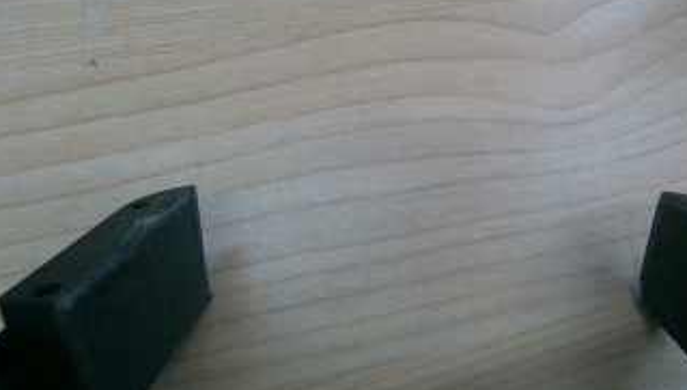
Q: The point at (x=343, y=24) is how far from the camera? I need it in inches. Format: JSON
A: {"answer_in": 5.1}
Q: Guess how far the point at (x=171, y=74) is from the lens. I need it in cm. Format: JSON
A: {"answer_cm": 12.5}
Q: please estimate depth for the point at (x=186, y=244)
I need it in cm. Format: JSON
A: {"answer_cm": 8.2}
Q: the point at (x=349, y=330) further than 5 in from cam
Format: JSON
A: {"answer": false}
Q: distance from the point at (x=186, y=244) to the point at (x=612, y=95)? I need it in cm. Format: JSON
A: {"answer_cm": 10.7}
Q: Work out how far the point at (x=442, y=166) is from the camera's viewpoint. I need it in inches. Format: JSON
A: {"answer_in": 4.3}
